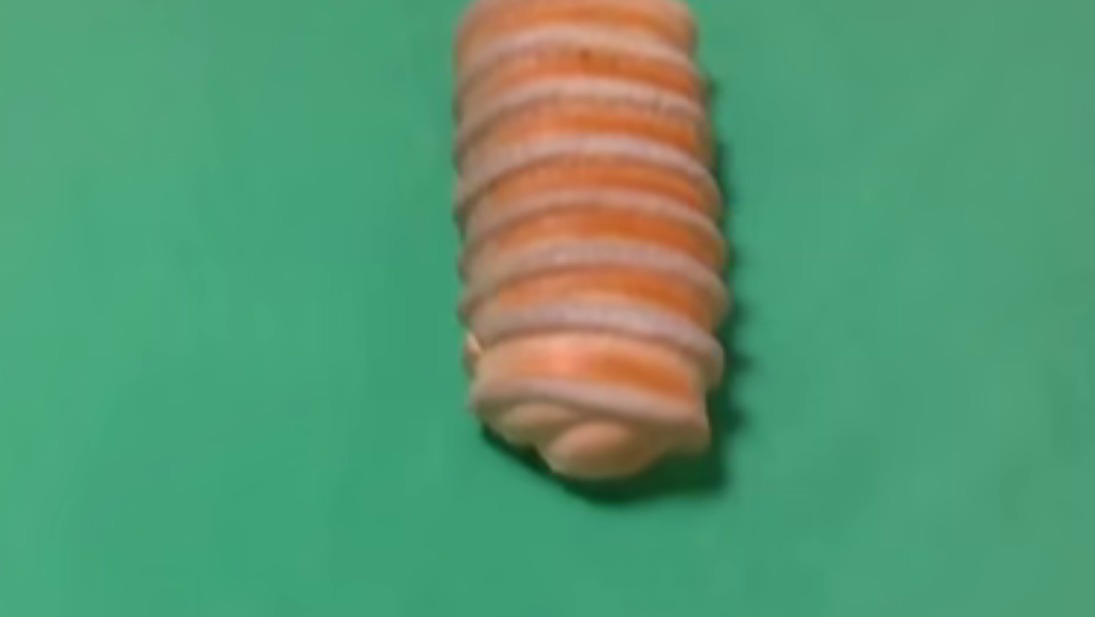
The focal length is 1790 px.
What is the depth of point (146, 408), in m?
0.443
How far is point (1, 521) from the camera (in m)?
0.429
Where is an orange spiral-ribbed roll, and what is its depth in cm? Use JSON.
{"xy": [588, 205], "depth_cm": 41.8}
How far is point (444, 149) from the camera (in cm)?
48.0
